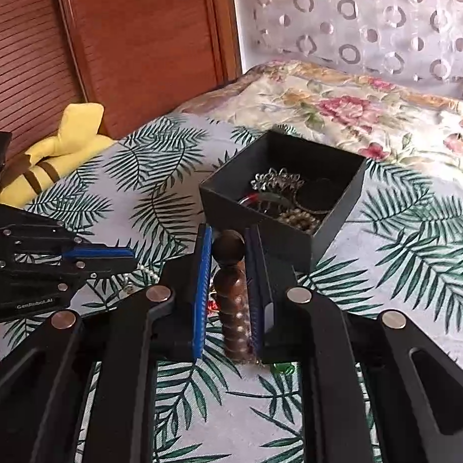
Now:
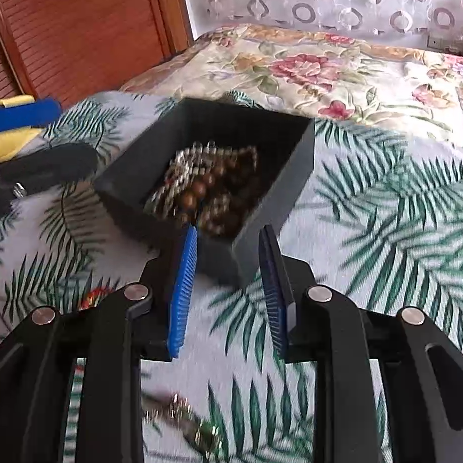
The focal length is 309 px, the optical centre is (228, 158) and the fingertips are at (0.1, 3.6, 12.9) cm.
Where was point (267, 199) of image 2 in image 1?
[334, 209]
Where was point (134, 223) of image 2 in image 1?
[228, 221]
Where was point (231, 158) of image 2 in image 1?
[298, 181]
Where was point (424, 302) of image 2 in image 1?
[433, 293]
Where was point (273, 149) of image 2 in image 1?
[335, 177]
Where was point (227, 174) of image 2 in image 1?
[296, 192]
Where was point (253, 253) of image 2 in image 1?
[320, 246]
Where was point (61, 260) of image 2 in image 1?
[155, 246]
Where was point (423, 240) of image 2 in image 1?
[436, 252]
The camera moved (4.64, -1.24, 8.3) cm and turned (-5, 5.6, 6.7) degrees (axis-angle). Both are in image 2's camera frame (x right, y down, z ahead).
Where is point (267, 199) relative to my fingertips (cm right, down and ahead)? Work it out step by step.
Match in image 1: (334, 209)
Lens distortion: too large to triangulate
Estimated depth ≈ 17.6 cm
Right of the camera = (x - centre x) · depth / focal length = (267 - 228) · 17.6 / 309 = 2.2 cm
Down from the camera = (y - centre y) · depth / focal length = (199 - 158) · 17.6 / 309 = 2.3 cm
From the fingertips = (right, down, depth) - fingertips = (2.2, 2.3, 17.6) - (0.1, 3.6, 12.9) = (2.1, -1.3, 4.7) cm
If I closed now, would that point be between the fingertips? no
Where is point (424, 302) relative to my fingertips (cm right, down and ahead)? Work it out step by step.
Match in image 1: (433, 293)
Lens distortion: noticeable, but triangulation still works here
Corrected for the turn = (433, 293) rotated by (5, -5.6, -6.7) degrees = (398, 235)
Shift in y = 235 - 302 = -67 px
Pixels from centre = 235 - 158 = 77 px
Depth = (focal length · move down - pixels from centre · move ahead) / shift = (309 · (-1.24) - 77 · 8.3) / (-67) = (-383.16 - 639.1) / (-67) = -1022.26 / (-67) = 15.3 cm
Right of the camera ≈ 12.6 cm
Down from the camera ≈ 9.3 cm
From the fingertips = (right, down, depth) - fingertips = (12.6, 9.3, 15.3) - (0.1, 3.6, 12.9) = (12.5, 5.7, 2.4) cm
If I closed now, would that point be between the fingertips? no
